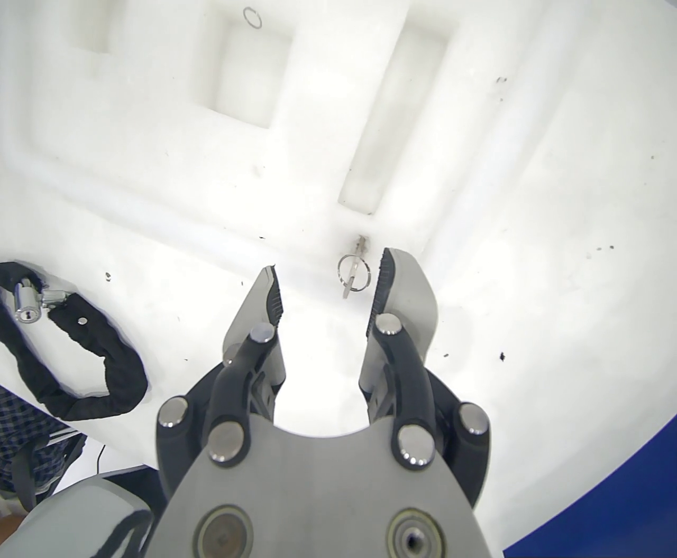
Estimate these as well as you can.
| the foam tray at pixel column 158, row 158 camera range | 15.1 cm. |
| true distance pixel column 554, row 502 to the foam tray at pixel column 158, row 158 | 50.6 cm. |
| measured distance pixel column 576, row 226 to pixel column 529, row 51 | 11.3 cm. |
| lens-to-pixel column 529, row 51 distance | 11.0 cm. |
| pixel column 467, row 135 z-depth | 12.6 cm. |
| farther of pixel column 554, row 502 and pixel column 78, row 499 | Pixel column 78, row 499. |
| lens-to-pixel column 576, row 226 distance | 15.7 cm. |
